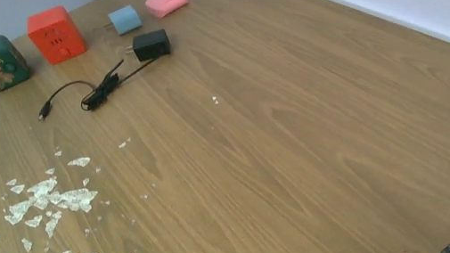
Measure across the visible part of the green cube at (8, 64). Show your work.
Real span ≈ 7.4 cm
Endpoints: (8, 39), (8, 88)
Span in the image = 88 - 39 = 49 px
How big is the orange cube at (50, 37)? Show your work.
Real span ≈ 6.6 cm
Endpoints: (35, 45), (75, 25)
Span in the image = sqrt((75 - 35)^2 + (45 - 25)^2) = 45 px
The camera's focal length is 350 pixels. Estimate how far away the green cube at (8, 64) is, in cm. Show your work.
Depth = focal length * real span / span in the image = 350 * 7.4 / 49 = 52.9 cm
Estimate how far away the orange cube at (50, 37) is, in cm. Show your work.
Depth = focal length * real span / span in the image = 350 * 6.6 / 45 = 51.3 cm
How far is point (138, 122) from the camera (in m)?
0.436
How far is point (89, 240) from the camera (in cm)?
33.6
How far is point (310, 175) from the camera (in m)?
0.344
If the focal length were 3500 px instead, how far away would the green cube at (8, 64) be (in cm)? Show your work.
Depth = focal length * real span / span in the image = 3500 * 7.4 / 49 = 528.6 cm
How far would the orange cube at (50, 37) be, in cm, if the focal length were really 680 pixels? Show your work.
Depth = focal length * real span / span in the image = 680 * 6.6 / 45 = 99.7 cm
